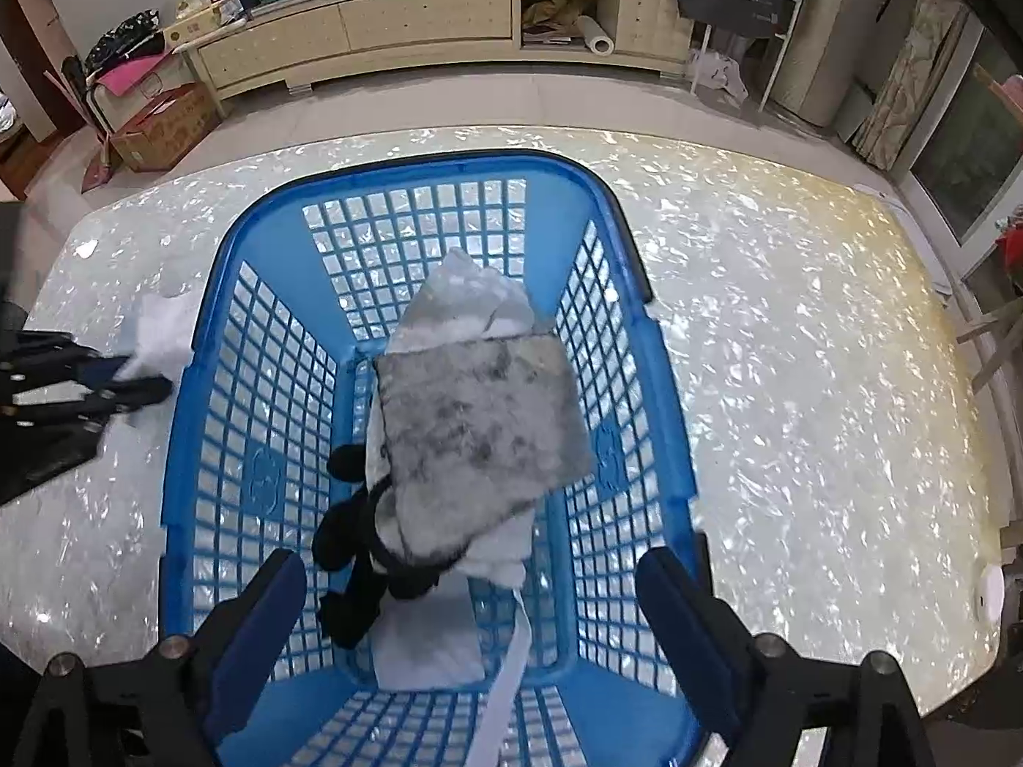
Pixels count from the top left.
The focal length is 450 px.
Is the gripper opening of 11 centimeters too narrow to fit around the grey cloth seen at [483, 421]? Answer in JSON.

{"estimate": false}

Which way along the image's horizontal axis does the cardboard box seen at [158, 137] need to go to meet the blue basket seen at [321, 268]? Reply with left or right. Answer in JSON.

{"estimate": "right"}

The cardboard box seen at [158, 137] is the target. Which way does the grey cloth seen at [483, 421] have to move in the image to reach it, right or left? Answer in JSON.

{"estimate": "left"}

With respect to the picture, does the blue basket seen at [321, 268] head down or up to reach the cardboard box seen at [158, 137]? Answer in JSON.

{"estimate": "up"}

